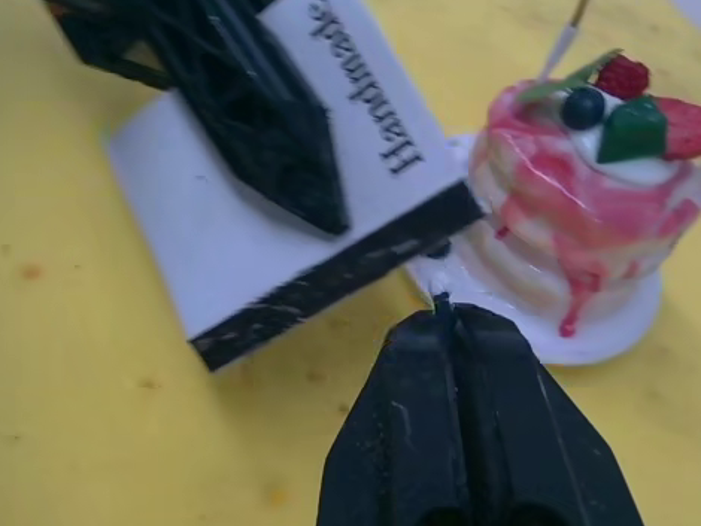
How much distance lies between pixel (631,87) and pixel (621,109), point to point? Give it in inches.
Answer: 0.6 inches
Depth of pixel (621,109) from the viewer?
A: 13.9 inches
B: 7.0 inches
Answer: B: 7.0 inches
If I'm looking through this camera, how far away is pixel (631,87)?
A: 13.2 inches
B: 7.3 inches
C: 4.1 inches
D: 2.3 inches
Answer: B: 7.3 inches
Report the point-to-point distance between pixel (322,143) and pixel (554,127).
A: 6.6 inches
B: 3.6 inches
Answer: B: 3.6 inches
